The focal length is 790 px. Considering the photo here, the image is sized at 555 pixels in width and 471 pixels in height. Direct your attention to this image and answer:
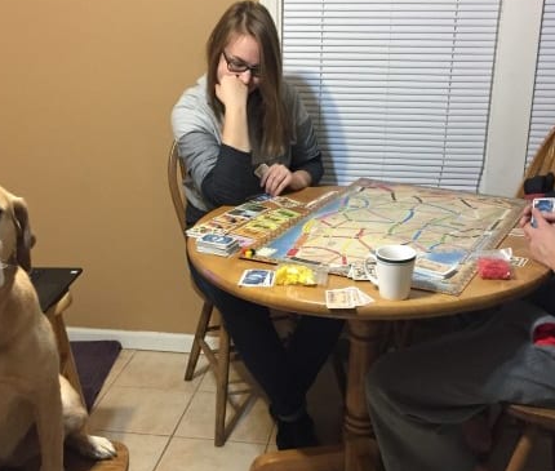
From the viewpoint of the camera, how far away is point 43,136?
9.40ft

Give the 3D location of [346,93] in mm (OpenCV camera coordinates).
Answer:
(229, -469, 2653)

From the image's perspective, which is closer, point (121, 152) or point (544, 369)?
point (544, 369)

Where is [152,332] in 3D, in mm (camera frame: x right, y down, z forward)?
(-484, 377, 3031)

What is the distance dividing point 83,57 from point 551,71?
1550 millimetres

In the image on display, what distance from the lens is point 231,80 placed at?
2355 millimetres

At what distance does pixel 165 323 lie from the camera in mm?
3011

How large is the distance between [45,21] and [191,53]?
520 mm

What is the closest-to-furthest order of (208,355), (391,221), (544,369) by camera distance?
(544,369)
(391,221)
(208,355)

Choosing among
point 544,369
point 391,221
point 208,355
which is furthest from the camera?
point 208,355

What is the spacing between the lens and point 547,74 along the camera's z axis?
2.50m

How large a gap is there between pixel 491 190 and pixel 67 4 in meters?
1.56

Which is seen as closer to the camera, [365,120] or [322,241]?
[322,241]

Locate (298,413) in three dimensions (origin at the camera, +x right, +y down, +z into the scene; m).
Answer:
(0.06, 0.52, 2.28)

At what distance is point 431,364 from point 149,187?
136cm

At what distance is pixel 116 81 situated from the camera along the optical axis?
277 cm

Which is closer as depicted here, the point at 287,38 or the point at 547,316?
the point at 547,316

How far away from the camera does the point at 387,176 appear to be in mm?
2717

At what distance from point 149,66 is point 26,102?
0.48 meters

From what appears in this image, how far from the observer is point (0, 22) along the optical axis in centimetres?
277

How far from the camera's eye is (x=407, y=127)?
2.65 m

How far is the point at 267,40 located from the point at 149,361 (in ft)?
4.22

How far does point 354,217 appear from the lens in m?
2.18
